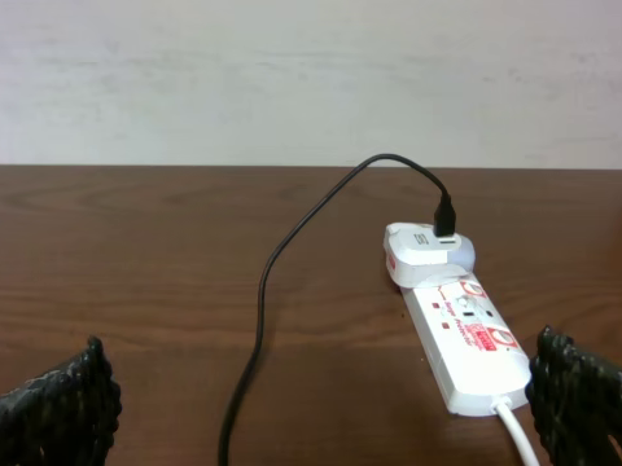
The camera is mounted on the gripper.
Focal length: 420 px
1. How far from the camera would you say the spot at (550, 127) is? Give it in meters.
About 0.618 m
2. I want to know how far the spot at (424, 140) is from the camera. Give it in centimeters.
About 61.8 cm
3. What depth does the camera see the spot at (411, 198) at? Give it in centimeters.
About 55.0 cm
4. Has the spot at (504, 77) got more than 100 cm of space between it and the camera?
Nope
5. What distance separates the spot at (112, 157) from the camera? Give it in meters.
About 0.602 m
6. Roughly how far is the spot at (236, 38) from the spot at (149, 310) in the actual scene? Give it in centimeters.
About 36.2 cm
